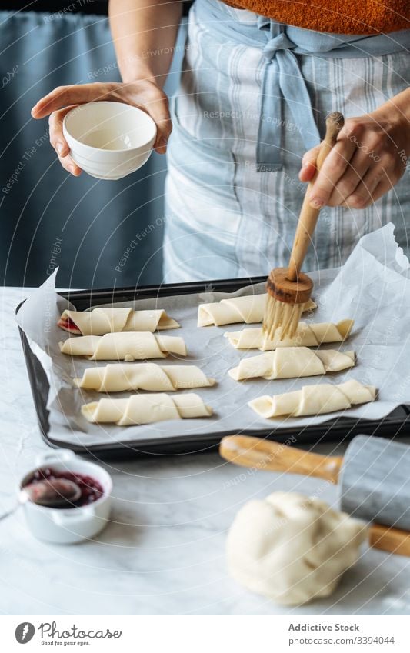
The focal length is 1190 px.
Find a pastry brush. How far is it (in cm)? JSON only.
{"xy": [292, 278], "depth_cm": 111.1}
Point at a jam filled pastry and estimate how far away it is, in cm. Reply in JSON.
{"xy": [142, 377], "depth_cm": 107.6}
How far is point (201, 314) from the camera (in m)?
1.173
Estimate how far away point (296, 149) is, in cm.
120.8
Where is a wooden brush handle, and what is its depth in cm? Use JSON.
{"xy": [307, 209], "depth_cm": 106.1}
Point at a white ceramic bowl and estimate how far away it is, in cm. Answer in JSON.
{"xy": [71, 516], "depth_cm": 89.1}
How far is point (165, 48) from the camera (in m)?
1.230
